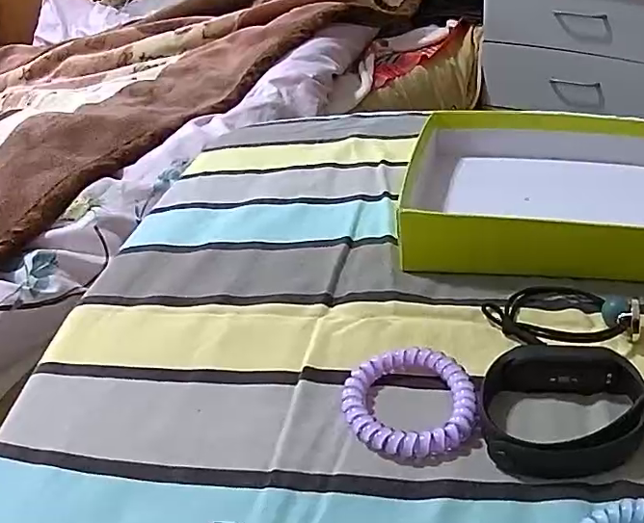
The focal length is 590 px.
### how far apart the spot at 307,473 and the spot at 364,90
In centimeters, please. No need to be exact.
84 cm

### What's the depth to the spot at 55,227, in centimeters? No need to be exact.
56 cm

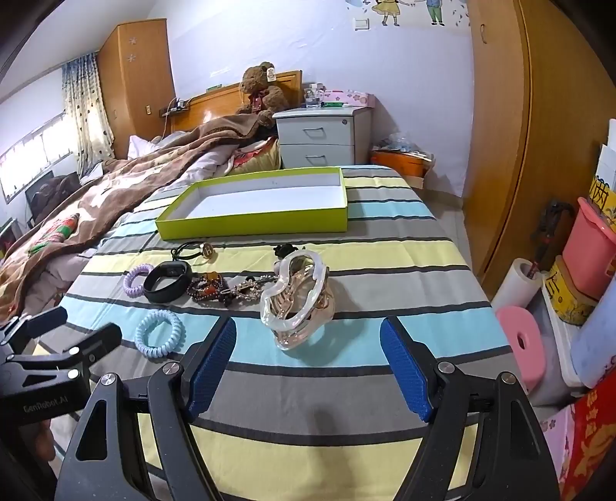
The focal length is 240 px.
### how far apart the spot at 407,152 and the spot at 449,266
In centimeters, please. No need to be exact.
117 cm

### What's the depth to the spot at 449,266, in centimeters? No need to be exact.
22 cm

